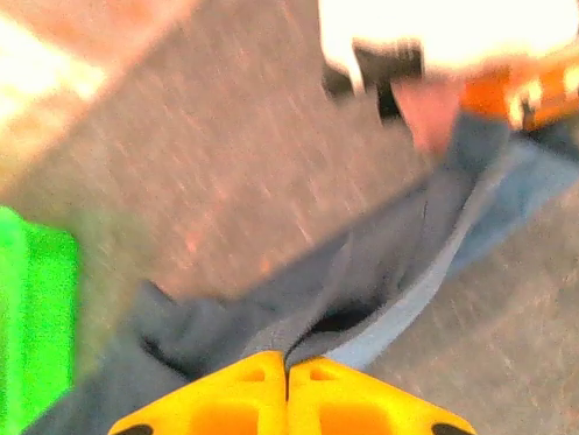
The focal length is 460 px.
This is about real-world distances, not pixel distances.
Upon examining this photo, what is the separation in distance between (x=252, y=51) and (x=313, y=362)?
464 mm

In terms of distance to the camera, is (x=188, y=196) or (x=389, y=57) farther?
(x=188, y=196)

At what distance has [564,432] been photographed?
1.058 feet

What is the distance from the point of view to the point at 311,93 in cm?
45.0

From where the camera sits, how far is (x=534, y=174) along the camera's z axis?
0.320 metres

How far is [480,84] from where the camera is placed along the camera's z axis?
0.968ft

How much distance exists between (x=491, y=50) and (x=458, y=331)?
217 mm

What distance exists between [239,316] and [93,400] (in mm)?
234

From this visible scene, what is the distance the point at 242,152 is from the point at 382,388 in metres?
0.441

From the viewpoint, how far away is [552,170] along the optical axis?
0.317 meters

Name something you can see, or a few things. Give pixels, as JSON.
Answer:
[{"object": "cloth", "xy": [378, 275]}]

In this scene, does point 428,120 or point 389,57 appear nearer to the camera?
point 389,57

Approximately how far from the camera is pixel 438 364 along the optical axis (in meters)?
0.373

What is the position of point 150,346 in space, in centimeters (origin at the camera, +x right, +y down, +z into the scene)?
(-16.7, 15.6, 55.4)

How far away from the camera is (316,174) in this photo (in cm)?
44.5

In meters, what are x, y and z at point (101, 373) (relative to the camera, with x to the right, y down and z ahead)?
(-0.235, 0.195, 0.573)

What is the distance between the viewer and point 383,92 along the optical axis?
1.178 ft
